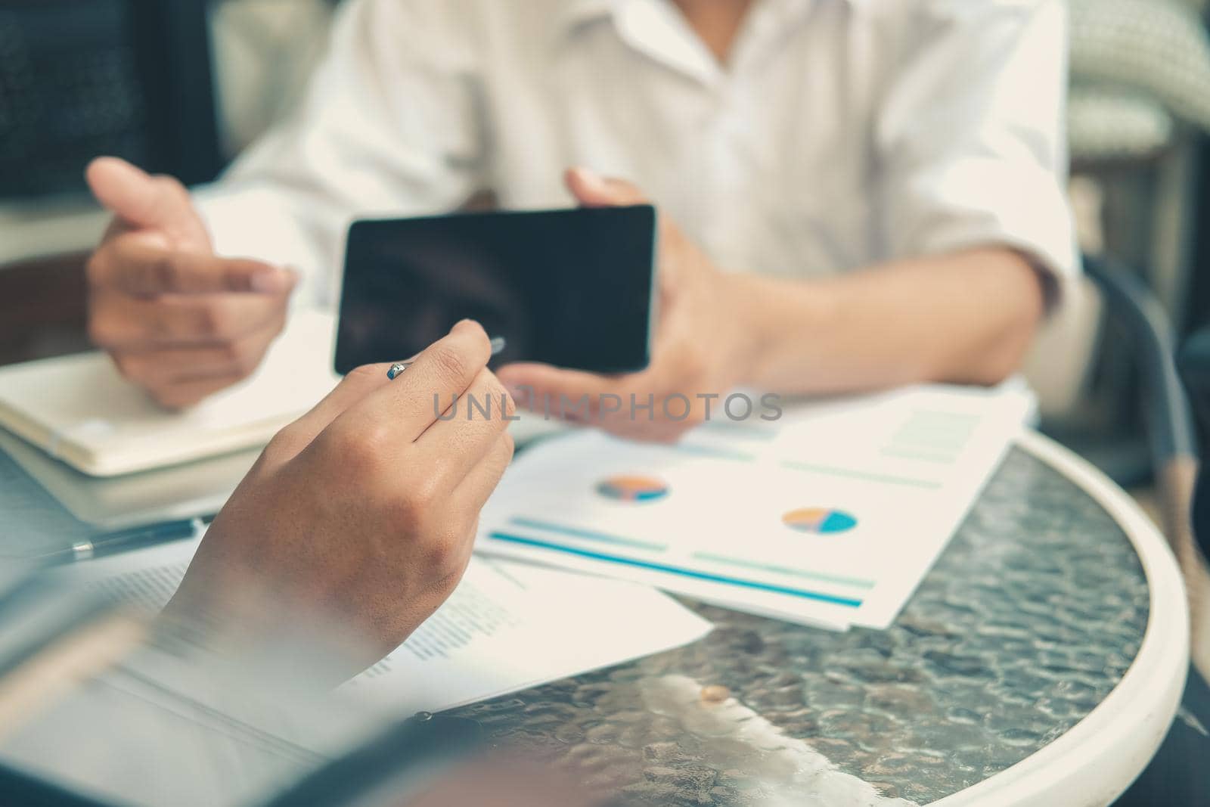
<question>please estimate depth for the stack of papers at (469, 628)</question>
<answer>27 in.</answer>
<question>What's the z-distance of the pen on table at (125, 541) from the camera?</question>
<answer>28 in.</answer>
<question>whether the smartphone at (505, 286) is farther from the viewer than the spot at (432, 662)
Yes or no?</question>
<answer>Yes.</answer>
<question>Depth estimate for the paper with text at (768, 504), please.</question>
<answer>31 in.</answer>
<question>the depth at the spot at (606, 296)?</question>
<answer>30 in.</answer>
<question>What distance separates the spot at (833, 634) from the camera?</question>
<answer>28 in.</answer>
<question>What's the depth to the spot at (704, 632)?</question>
<answer>28 in.</answer>
<question>Tell me how far it is between the pen on table at (125, 541) and the paper with text at (768, 504).</question>
<answer>12 in.</answer>
